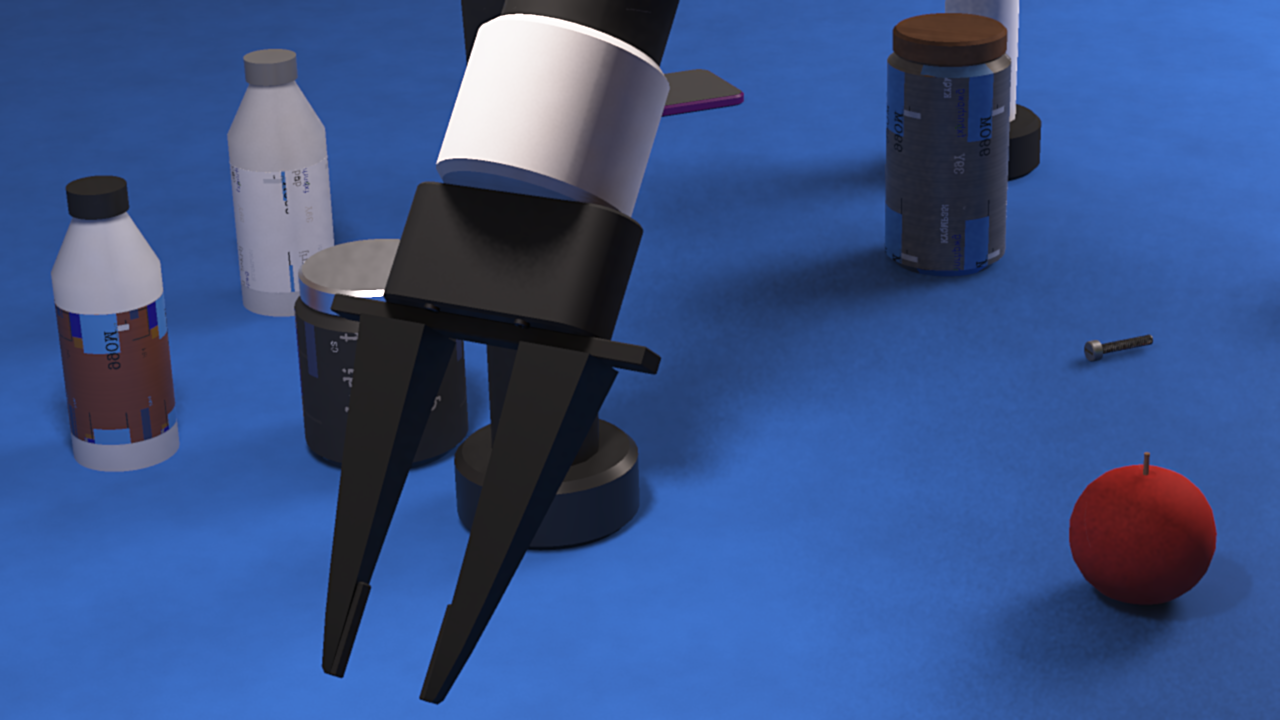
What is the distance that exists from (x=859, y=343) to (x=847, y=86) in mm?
492

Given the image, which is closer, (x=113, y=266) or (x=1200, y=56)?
(x=113, y=266)

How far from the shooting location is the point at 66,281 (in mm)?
1249

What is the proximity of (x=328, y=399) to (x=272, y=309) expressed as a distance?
0.735 feet

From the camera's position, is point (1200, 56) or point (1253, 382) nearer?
point (1253, 382)

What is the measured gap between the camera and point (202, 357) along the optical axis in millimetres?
1419

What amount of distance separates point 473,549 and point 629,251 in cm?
10.1

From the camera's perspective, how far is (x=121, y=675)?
1093 mm

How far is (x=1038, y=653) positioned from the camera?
1091mm

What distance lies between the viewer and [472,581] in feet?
2.436

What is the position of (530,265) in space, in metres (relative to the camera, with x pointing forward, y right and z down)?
(0.757, -0.033, -0.028)

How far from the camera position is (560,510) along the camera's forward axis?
1180mm

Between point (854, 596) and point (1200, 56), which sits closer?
point (854, 596)

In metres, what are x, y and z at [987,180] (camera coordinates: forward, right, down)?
(1.482, 0.205, -0.106)

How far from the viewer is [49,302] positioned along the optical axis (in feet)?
4.931

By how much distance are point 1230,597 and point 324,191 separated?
1.947 ft

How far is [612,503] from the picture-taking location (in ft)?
3.912
